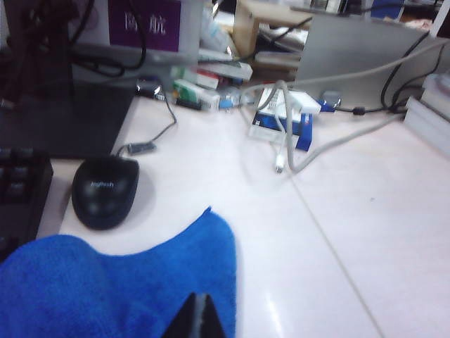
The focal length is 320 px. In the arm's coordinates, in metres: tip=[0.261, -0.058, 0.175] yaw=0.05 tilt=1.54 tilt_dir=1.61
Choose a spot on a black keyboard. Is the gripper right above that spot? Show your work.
Black keyboard: at (25, 167)
Where the gripper would land: below the picture
Offset right in the picture ≈ -0.175 m
Offset up in the picture ≈ 0.197 m
Picture right, in the arm's axes = (cos(yaw), sin(yaw)) = (cos(0.05), sin(0.05)) = (0.999, 0.050)
Picture up, in the arm's axes = (-sin(yaw), cos(yaw)) = (-0.050, 0.999)
Move = offset right · picture right + offset up · picture up = -0.175 · (0.999, 0.050) + 0.197 · (-0.050, 0.999) = (-0.185, 0.188) m
Goal = tip + move = (0.261, -0.058) + (-0.185, 0.188) = (0.076, 0.130) m
Distance to move = √((-0.185)² + 0.188²) = 0.264 m
Lined up (within 0.02 m)? 0.264 ≥ 0.02, so no
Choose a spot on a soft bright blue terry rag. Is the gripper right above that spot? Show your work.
Soft bright blue terry rag: at (63, 289)
Where the gripper would land: below the picture
Offset right in the picture ≈ -0.076 m
Offset up in the picture ≈ 0.057 m
Picture right, in the arm's axes = (cos(yaw), sin(yaw)) = (cos(0.05), sin(0.05)) = (0.999, 0.050)
Picture up, in the arm's axes = (-sin(yaw), cos(yaw)) = (-0.050, 0.999)
Move = offset right · picture right + offset up · picture up = -0.076 · (0.999, 0.050) + 0.057 · (-0.050, 0.999) = (-0.079, 0.053) m
Goal = tip + move = (0.261, -0.058) + (-0.079, 0.053) = (0.182, -0.005) m
Distance to move = √((-0.079)² + 0.053²) = 0.095 m
Lined up (within 0.02 m)? 0.095 ≥ 0.02, so no
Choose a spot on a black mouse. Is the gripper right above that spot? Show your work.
Black mouse: at (105, 181)
Where the gripper would land: below the picture
Offset right in the picture ≈ -0.105 m
Offset up in the picture ≈ 0.203 m
Picture right, in the arm's axes = (cos(yaw), sin(yaw)) = (cos(0.05), sin(0.05)) = (0.999, 0.050)
Picture up, in the arm's axes = (-sin(yaw), cos(yaw)) = (-0.050, 0.999)
Move = offset right · picture right + offset up · picture up = -0.105 · (0.999, 0.050) + 0.203 · (-0.050, 0.999) = (-0.115, 0.198) m
Goal = tip + move = (0.261, -0.058) + (-0.115, 0.198) = (0.146, 0.140) m
Distance to move = √((-0.115)² + 0.198²) = 0.229 m
Lined up (within 0.02 m)? 0.229 ≥ 0.02, so no
